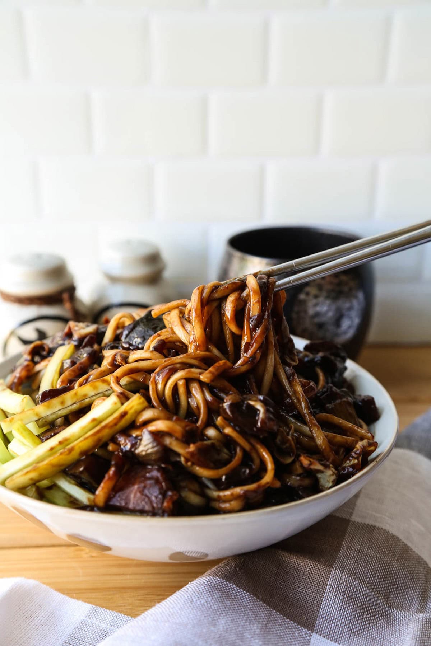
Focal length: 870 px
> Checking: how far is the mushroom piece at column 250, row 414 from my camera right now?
41.2 cm.
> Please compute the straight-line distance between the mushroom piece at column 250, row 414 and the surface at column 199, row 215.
27.3 cm.
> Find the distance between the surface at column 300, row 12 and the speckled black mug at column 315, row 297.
20.0 cm.
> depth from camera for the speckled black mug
55.6 cm.
